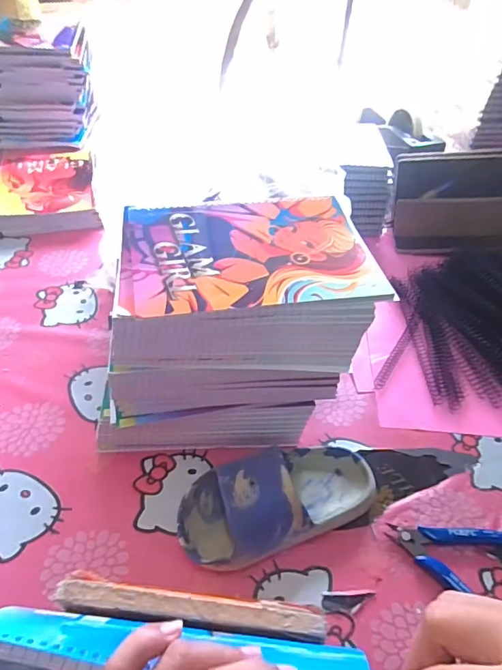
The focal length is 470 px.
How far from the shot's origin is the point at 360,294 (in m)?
0.37

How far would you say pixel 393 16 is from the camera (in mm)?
897

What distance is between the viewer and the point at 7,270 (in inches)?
25.58

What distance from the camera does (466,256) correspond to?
65.5cm

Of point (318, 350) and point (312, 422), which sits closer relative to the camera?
point (318, 350)

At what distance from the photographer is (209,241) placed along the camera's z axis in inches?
15.83

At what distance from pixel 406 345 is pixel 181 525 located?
34.4 centimetres

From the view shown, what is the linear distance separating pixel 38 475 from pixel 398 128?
81.2cm

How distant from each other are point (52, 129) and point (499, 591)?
3.281 feet

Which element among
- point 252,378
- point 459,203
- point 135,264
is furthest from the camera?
point 459,203

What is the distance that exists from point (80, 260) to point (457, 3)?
0.77m

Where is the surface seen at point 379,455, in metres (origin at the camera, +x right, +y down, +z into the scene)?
(0.129, 0.121, 0.476)

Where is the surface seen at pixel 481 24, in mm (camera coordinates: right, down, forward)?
(390, -525, 801)

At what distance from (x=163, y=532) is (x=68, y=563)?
3.08 inches

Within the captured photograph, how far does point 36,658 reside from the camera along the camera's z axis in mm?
218

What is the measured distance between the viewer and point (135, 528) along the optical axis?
40.9cm

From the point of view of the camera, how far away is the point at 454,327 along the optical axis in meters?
0.60

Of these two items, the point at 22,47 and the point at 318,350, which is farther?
the point at 22,47

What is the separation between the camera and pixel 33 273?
2.127 feet

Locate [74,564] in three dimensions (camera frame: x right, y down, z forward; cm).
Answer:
(-14.4, 18.8, 38.8)

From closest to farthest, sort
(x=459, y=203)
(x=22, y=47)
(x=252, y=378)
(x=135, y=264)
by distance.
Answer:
(x=135, y=264) → (x=252, y=378) → (x=459, y=203) → (x=22, y=47)

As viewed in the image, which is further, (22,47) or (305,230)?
(22,47)

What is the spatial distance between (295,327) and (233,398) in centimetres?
9.8
